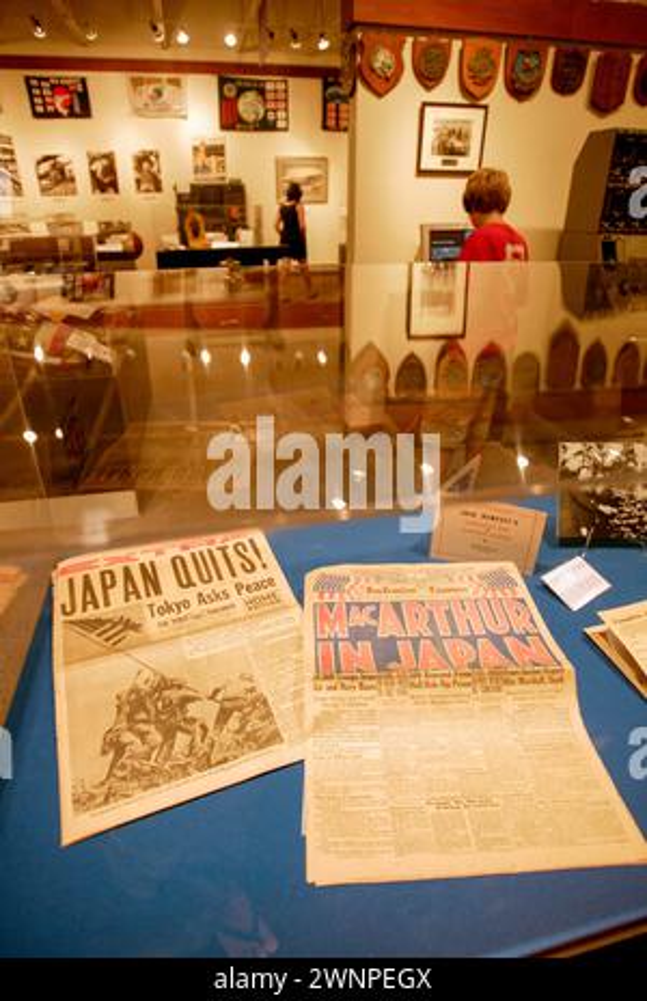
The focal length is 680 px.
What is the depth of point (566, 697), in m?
1.24
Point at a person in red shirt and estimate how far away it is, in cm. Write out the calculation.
Location: (490, 218)
Edge pixels: (484, 167), (497, 259)
Apparent size = √((497 − 484)² + (259 − 167)²) = 93 px
True size ≈ 42.4 cm
Depth = focal length × true size ÷ apparent size = 680 × 42.4 ÷ 93 = 310.0 cm
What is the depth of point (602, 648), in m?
1.32
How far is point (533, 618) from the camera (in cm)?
136.9
